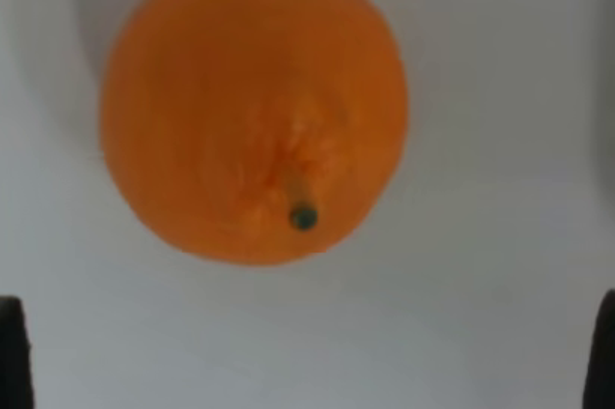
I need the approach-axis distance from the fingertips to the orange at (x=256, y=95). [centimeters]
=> It's 8.5 centimeters.
